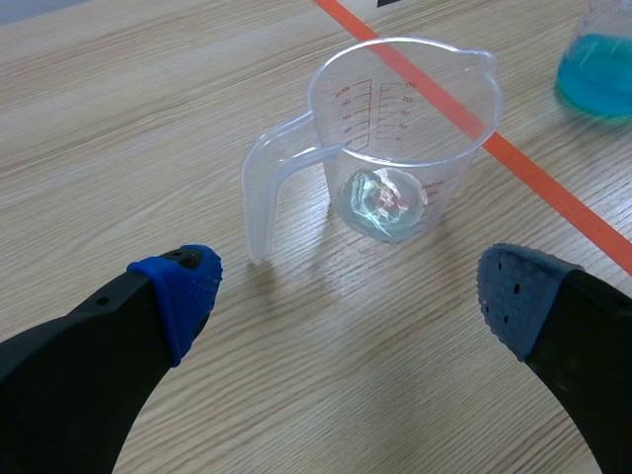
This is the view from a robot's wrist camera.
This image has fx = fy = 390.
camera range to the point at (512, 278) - 9.3 cm
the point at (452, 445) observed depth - 18.4 cm
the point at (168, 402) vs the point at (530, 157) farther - the point at (530, 157)
